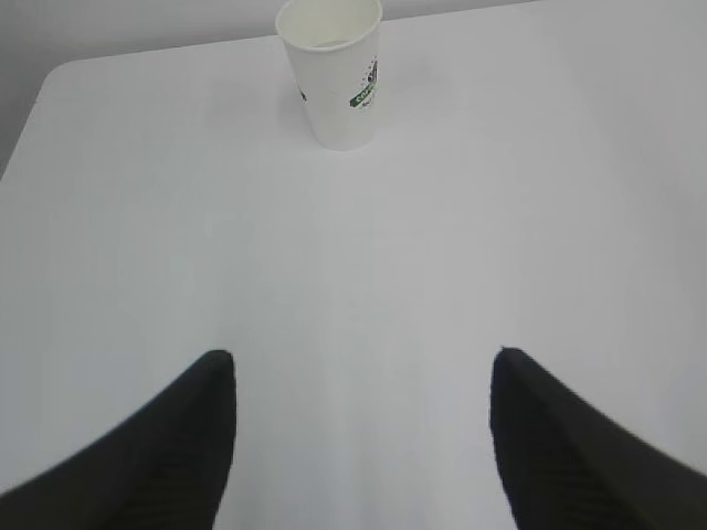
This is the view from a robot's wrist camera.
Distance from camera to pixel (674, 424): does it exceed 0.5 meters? No.
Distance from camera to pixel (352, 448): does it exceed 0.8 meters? No.
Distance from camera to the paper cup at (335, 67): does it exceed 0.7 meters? No.
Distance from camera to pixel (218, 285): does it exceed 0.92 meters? No.
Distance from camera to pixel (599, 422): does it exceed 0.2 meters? No.
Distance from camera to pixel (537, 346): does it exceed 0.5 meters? No.
